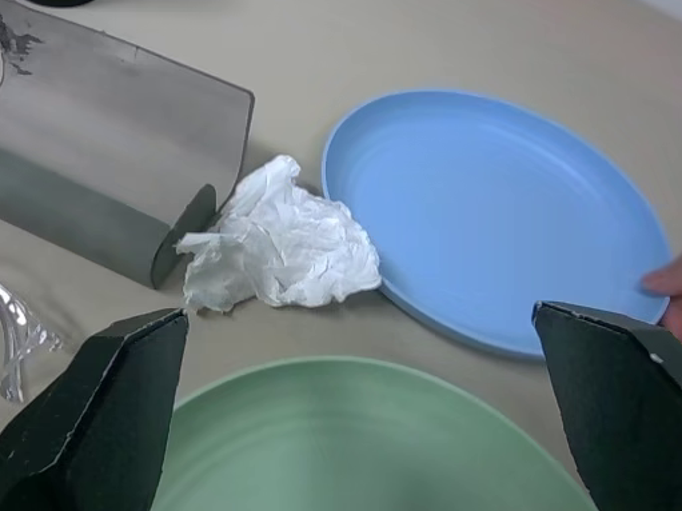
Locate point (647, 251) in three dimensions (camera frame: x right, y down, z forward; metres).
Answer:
(0.171, -0.002, 0.304)

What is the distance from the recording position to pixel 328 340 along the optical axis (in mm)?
226

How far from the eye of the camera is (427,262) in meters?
0.27

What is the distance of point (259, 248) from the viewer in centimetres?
22.5

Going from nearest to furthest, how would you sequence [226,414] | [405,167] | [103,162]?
[226,414], [103,162], [405,167]

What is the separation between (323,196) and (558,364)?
188 mm

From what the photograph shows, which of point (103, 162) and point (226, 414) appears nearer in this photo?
point (226, 414)

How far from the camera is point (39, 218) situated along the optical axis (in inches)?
8.27

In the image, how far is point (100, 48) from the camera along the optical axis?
259 mm

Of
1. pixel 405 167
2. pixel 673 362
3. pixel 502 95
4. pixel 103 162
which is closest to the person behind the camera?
pixel 673 362

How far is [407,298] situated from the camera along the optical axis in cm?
23.9

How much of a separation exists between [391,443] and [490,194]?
0.549ft

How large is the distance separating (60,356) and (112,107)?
0.14 m

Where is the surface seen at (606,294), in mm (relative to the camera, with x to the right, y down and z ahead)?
(137, 20, 281)

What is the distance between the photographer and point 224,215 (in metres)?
0.24

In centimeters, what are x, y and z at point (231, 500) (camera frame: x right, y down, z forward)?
(-3.8, 8.5, 17.6)

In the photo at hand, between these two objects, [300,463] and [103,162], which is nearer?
[300,463]

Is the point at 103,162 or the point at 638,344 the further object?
the point at 103,162

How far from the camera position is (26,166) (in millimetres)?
212

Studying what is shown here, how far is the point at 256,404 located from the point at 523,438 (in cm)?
9.8

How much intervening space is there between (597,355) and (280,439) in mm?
134

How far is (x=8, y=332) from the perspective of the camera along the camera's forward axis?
18.9 cm

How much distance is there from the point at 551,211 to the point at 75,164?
0.856ft
